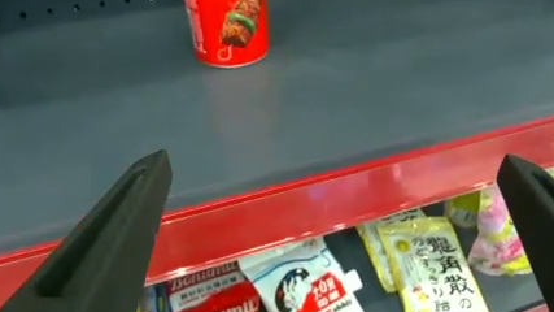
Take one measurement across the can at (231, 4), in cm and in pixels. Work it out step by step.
Real size ≈ 6.5 cm
Opposite edges: (186, 7), (267, 2)
Apparent size = √((267 - 186)² + (7 - 2)²) = 81 px
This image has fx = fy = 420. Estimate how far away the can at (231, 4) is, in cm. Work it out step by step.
Depth = focal length · real size / apparent size = 420 · 6.5 / 81 = 33.7 cm
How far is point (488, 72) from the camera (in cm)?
34.6
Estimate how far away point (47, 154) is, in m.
0.289
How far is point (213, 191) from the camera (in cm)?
25.7
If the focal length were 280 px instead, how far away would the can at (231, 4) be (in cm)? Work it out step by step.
Depth = focal length · real size / apparent size = 280 · 6.5 / 81 = 22.5 cm
